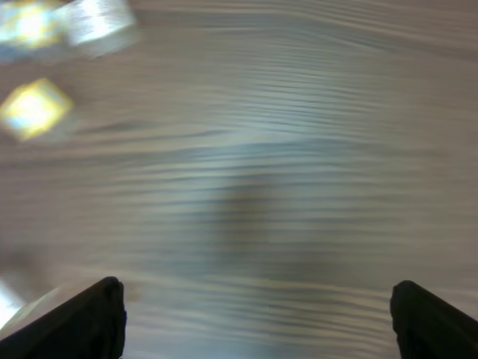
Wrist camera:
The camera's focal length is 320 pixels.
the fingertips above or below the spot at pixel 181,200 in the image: below
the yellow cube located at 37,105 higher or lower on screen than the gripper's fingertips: higher
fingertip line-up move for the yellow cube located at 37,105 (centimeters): 17 to the left and 2 up
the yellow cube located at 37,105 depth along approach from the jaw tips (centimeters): 16
